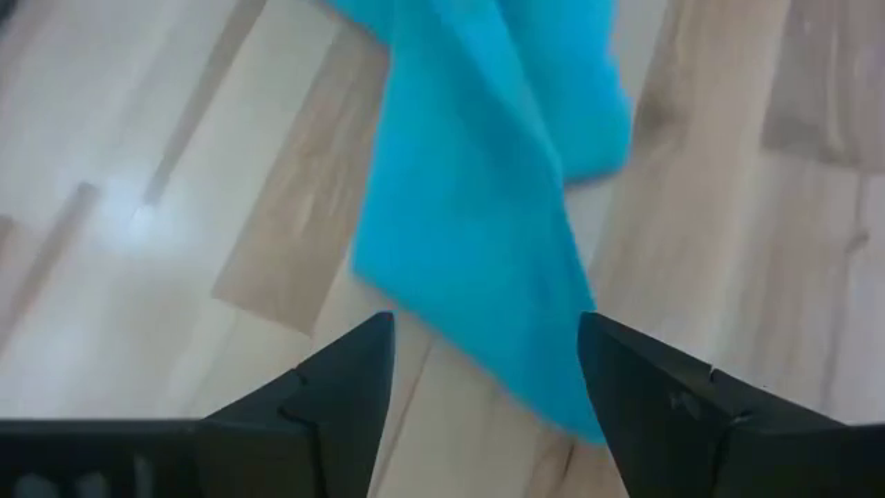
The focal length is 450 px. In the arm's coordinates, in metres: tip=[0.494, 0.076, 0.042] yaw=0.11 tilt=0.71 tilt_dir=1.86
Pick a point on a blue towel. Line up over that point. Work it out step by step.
Blue towel: pixel (505, 125)
Going straight down, the gripper lands at: (494, 350)
Error right in the image ~ 0.007 m
Error up in the image ~ 0.083 m
Image right, in the arm's axes = (cos(yaw), sin(yaw)) = (cos(0.11), sin(0.11)) = (0.994, 0.110)
Image up, in the arm's axes = (-sin(yaw), cos(yaw)) = (-0.110, 0.994)
Move = error right * image right + error up * image up = 0.007 * (0.994, 0.110) + 0.083 * (-0.110, 0.994) = (-0.002, 0.083) m
New position = tip + move = (0.494, 0.076) + (-0.002, 0.083) = (0.492, 0.159) m
Length of the move = sqrt((-0.002)**2 + 0.083**2) = 0.083 m
Already lined up (within 0.02 m)? 0.083 >= 0.02, so no
